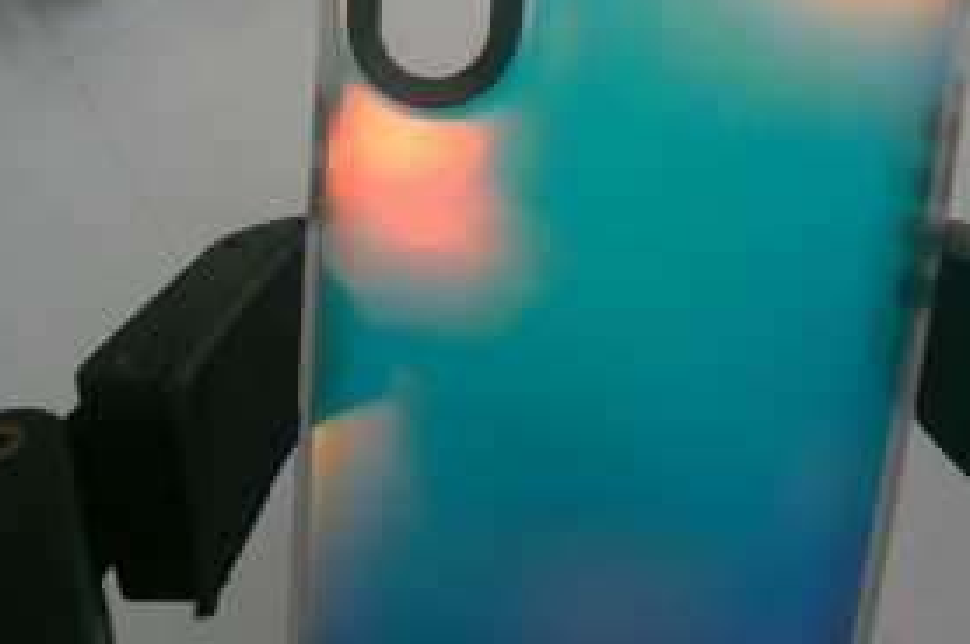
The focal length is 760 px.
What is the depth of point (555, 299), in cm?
7.7
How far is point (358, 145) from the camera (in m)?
0.076
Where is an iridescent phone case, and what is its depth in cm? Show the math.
Pixel: (625, 218)
Opposite edges: (312, 213), (935, 246)
Apparent span = √((935 - 312)² + (246 - 213)²) = 624 px
Real span ≈ 6.3 cm
Depth = focal length · real span / apparent span = 760 · 6.3 / 624 = 7.7 cm
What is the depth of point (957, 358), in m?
0.080
